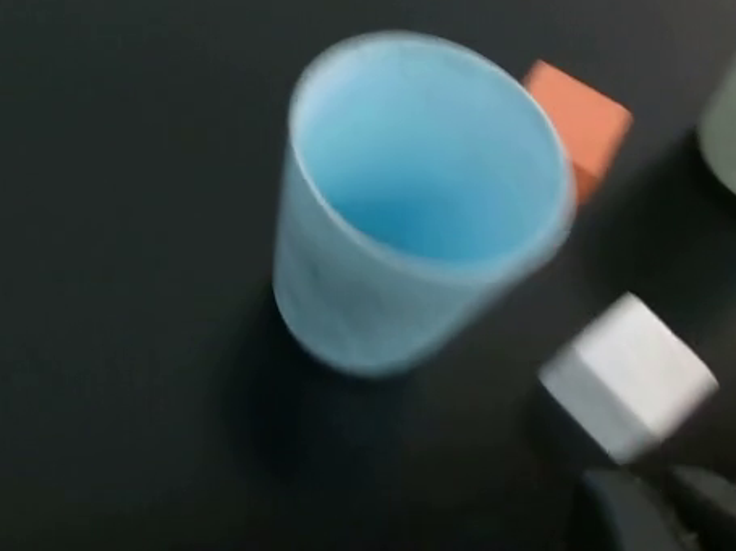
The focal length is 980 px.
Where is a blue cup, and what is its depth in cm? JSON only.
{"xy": [427, 189], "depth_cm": 31.5}
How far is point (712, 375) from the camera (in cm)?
35.6
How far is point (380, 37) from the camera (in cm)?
42.7
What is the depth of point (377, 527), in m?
0.30
